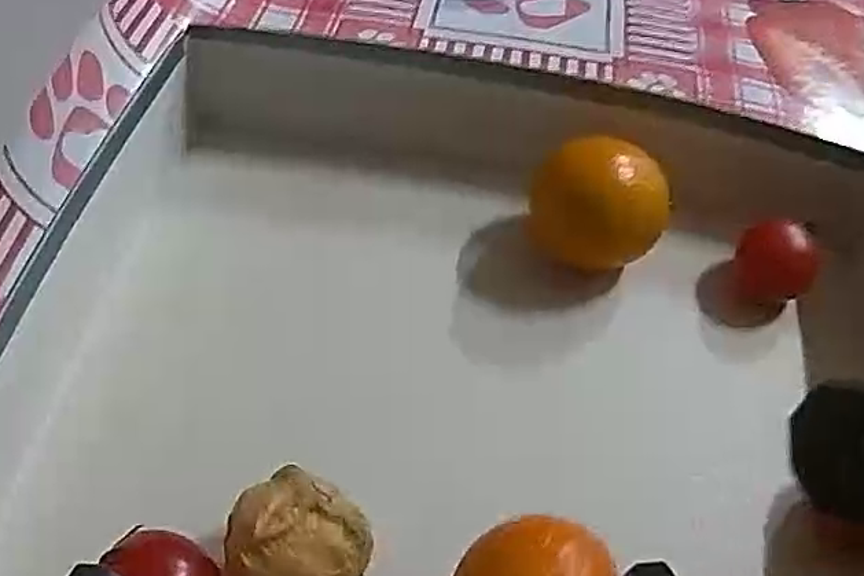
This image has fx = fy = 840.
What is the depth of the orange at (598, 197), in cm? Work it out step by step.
Physical size ≈ 3.4 cm
Edge pixels: (598, 135), (598, 271)
Size in pixels = 271 - 135 = 136 px
Depth = focal length × physical size / size in pixels = 840 × 3.4 / 136 = 21.0 cm
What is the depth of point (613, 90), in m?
0.210
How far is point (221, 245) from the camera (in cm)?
22.3
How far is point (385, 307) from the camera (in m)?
0.211
